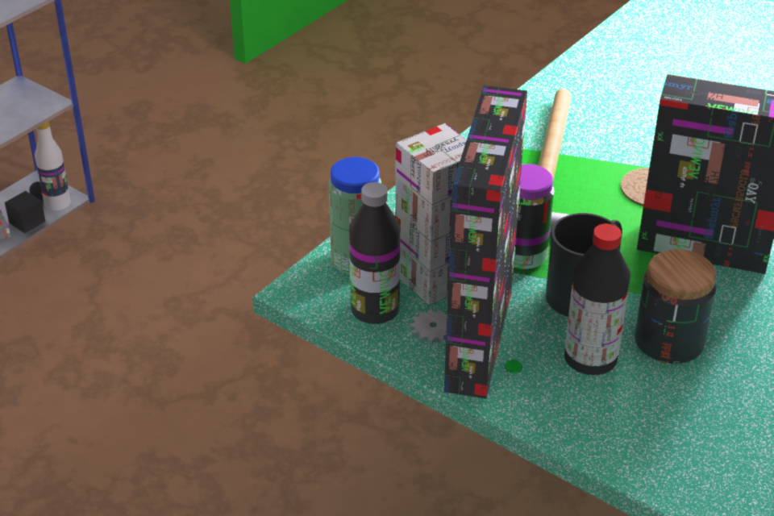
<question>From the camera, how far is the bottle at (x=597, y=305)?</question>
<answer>5.0ft</answer>
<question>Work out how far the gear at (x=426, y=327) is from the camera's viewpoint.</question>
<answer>5.4ft</answer>
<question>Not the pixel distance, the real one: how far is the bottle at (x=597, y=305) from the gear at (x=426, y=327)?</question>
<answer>0.7ft</answer>
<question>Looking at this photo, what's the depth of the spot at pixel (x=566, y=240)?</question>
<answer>5.5ft</answer>
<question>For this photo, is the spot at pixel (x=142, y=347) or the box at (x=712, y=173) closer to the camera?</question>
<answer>the box at (x=712, y=173)</answer>
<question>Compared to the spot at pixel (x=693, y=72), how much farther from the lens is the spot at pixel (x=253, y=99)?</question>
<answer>4.6ft</answer>
